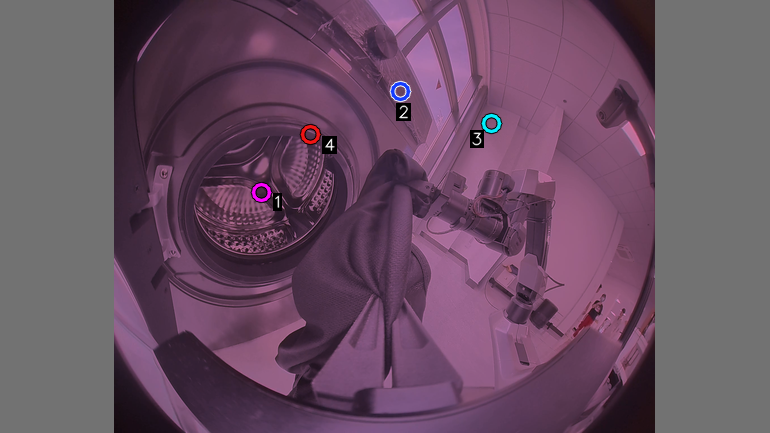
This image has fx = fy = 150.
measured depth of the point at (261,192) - 40.3cm.
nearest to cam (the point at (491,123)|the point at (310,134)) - The point at (310,134).
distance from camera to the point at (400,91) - 23.7cm.
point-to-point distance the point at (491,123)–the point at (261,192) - 290.3cm.
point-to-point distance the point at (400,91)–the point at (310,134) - 20.0cm.
